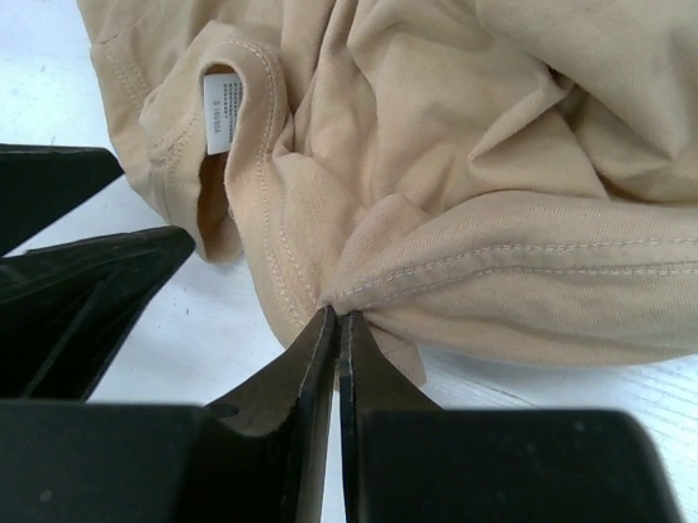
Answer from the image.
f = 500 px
Input: How long would a straight line from the point at (450, 212) to the point at (371, 33) be, in m? Round it. Return JSON.
Output: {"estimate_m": 0.07}
Input: How long would a straight line from the point at (226, 326) to the point at (398, 47) be, in m? Round it. Return JSON.
Output: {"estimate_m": 0.16}
Input: How long would a straight line from the point at (131, 238) to the point at (93, 4) be, in m? Round it. Return JSON.
Output: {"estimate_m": 0.18}
